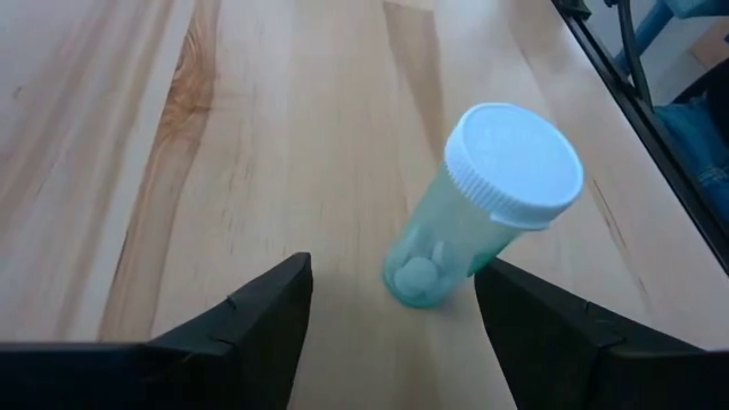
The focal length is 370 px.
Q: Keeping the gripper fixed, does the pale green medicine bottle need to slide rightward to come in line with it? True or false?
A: false
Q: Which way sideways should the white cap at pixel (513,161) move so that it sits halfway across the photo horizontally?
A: left
